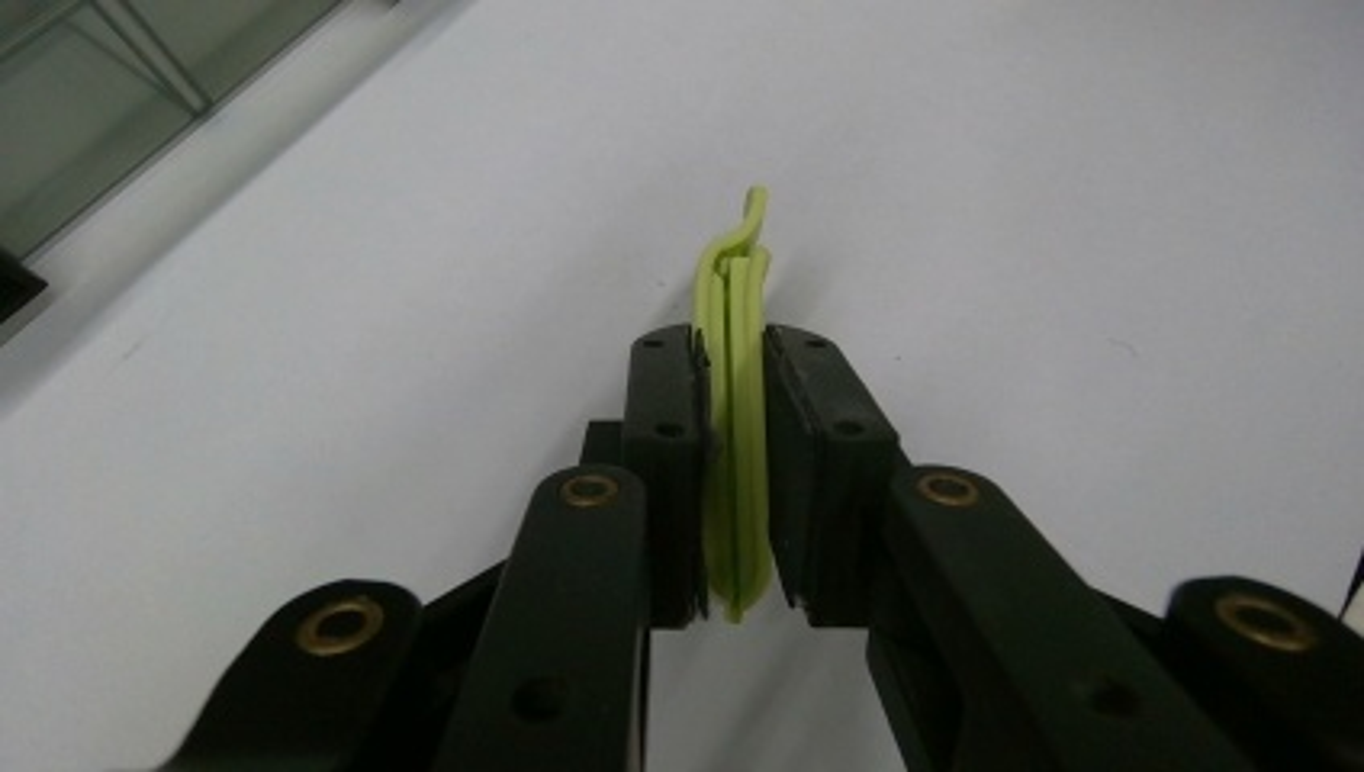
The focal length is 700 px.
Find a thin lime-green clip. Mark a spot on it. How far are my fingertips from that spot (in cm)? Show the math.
Where the fingertips would meet: pixel (744, 398), depth ≈ 11.2 cm
Thin lime-green clip: pixel (731, 268), depth ≈ 9.9 cm
Ahead = object depth - fingertip depth = 9.9 - 11.2 = -1.3 cm
Right of the fingertips ≈ -0.3 cm
Down from the fingertips ≈ -1.9 cm
Straight-line distance = sqrt(ahead^2 + right^2 + down^2) = sqrt((-1.3)^2 + (-0.3)^2 + (-1.9)^2) = 2.3 cm
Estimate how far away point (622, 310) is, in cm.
13.3
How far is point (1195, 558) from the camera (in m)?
0.116
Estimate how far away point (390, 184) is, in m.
0.144
